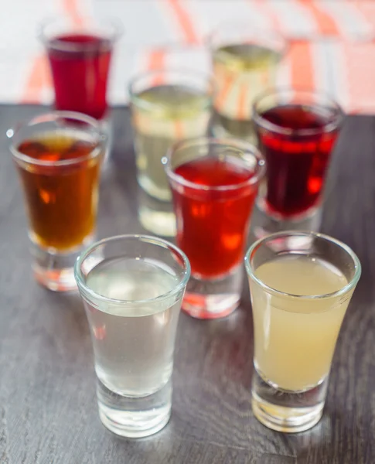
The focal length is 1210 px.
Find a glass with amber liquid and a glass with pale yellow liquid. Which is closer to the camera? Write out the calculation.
Glass with amber liquid: at (59, 189), depth ≈ 53.8 cm
Glass with pale yellow liquid: at (296, 323), depth ≈ 46.4 cm
Compare the depths: 46.4 < 53.8
Closer: glass with pale yellow liquid
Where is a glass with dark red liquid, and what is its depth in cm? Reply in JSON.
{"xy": [213, 217], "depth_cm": 52.9}
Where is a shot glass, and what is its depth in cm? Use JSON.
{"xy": [132, 328], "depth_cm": 45.6}
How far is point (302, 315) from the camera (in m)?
0.460
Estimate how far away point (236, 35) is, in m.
0.706
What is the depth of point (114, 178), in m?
0.641
